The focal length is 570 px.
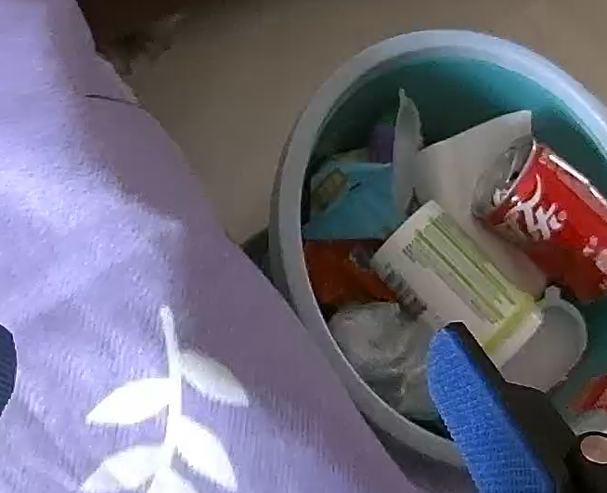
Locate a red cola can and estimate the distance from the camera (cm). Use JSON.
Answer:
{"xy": [558, 220], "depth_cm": 27.8}

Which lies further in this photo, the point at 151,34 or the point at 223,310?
the point at 151,34

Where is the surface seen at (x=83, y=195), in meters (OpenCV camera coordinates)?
(-0.066, -0.015, 0.163)

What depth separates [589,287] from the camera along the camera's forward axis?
0.295 meters

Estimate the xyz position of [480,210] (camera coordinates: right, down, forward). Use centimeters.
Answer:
(9.6, -1.8, 30.1)

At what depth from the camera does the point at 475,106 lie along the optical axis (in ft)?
1.129

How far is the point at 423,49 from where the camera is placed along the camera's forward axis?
29.5cm

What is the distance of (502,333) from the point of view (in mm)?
268

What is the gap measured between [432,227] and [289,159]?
3.23 inches

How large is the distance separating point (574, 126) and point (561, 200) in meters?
0.073

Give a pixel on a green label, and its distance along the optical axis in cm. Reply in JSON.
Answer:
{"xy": [457, 273], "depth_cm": 27.5}

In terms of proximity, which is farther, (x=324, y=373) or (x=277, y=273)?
(x=277, y=273)

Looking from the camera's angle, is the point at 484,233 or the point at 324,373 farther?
the point at 484,233

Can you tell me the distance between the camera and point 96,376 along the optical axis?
15.0 centimetres

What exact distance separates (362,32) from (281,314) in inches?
29.58

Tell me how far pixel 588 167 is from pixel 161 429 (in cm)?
29.7

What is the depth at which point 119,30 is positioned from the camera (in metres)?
0.599

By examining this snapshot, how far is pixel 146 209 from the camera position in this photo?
0.168m

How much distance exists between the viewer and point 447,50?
30.1cm
